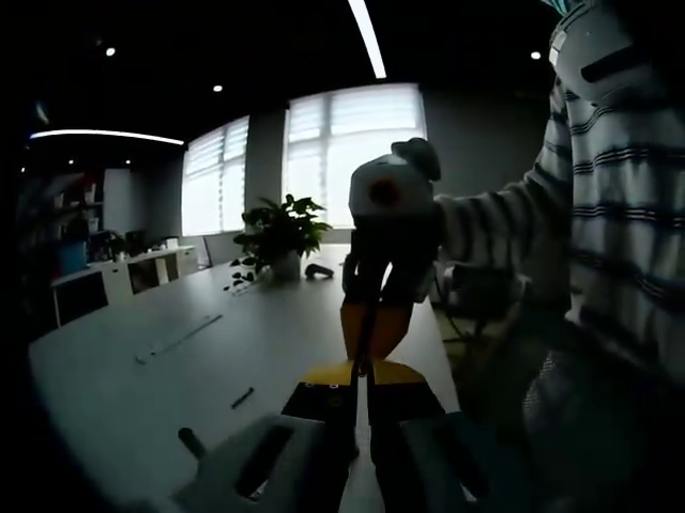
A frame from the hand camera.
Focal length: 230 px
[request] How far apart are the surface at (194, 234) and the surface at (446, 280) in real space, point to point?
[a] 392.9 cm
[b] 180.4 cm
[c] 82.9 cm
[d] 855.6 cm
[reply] [a] 392.9 cm
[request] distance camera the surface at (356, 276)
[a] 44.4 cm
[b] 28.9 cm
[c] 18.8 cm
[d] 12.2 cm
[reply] [c] 18.8 cm
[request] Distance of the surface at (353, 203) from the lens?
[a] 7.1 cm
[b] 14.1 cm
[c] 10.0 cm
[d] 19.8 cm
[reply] [d] 19.8 cm
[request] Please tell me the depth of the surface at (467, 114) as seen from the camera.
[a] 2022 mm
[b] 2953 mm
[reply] [a] 2022 mm
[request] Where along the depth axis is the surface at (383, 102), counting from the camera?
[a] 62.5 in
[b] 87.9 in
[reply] [b] 87.9 in
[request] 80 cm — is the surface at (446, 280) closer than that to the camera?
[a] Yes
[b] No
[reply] [b] No
